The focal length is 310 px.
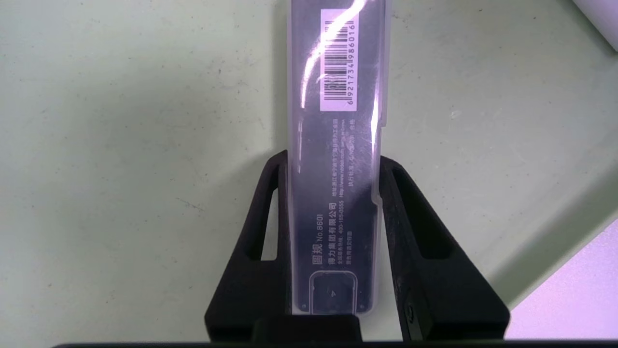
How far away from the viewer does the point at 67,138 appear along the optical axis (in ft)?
0.43

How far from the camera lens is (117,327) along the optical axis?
147 mm

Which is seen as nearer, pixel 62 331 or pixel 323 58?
pixel 323 58

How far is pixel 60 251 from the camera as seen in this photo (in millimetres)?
142

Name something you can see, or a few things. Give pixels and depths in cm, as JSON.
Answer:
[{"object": "translucent grey plastic case", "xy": [332, 193], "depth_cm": 11.1}]

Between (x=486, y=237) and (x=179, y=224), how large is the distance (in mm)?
133

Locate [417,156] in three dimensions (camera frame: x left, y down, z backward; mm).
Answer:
(-45, -8, -127)

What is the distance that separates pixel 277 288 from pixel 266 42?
9.4 cm

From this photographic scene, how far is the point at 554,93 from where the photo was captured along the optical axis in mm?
121

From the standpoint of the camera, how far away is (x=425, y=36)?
0.12m

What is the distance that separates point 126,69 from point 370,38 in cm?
9.8

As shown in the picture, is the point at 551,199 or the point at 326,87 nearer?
the point at 326,87

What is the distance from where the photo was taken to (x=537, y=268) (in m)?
0.13

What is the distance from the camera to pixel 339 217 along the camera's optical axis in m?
0.11

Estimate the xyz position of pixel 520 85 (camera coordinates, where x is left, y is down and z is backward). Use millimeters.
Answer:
(-83, -36, -121)

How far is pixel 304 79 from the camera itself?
10.5 cm

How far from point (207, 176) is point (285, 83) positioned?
51mm

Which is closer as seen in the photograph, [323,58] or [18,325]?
[323,58]
